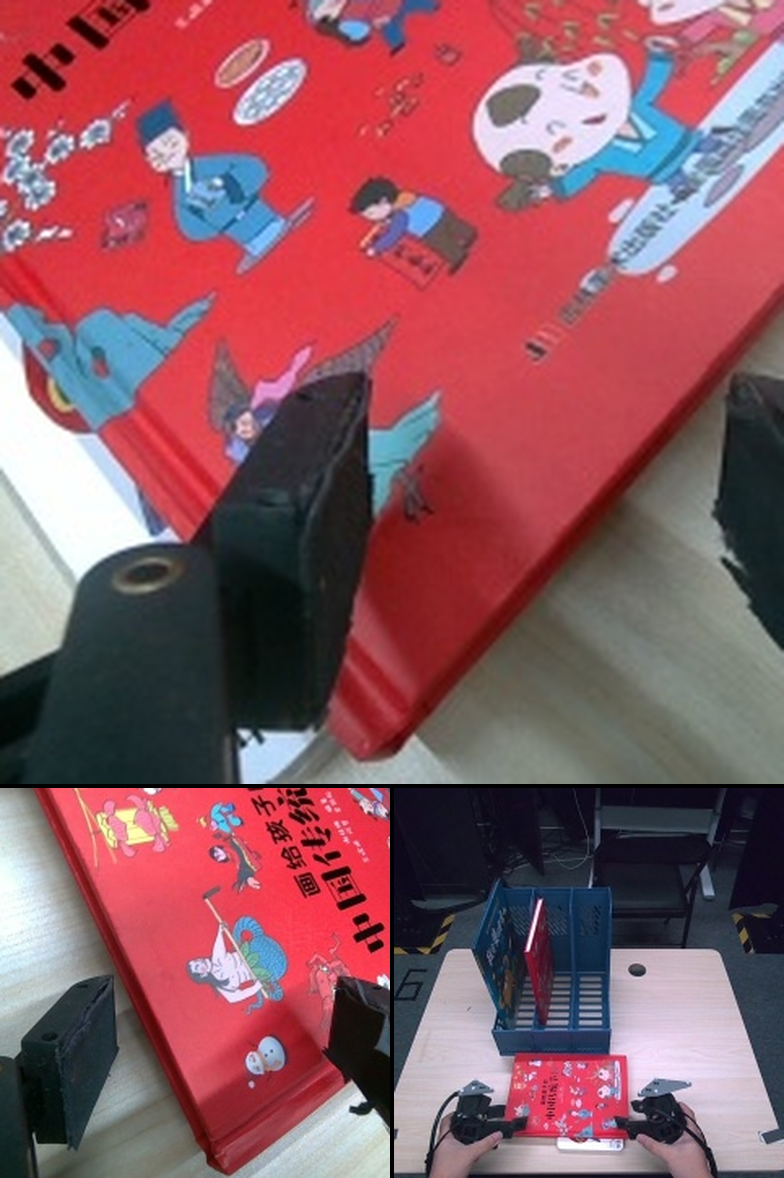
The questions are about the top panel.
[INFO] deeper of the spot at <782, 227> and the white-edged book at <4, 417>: the white-edged book at <4, 417>
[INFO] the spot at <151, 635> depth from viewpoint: 2.3 in
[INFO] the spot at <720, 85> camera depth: 4.3 in
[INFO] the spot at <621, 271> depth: 4.0 in
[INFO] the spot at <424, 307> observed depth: 4.4 in
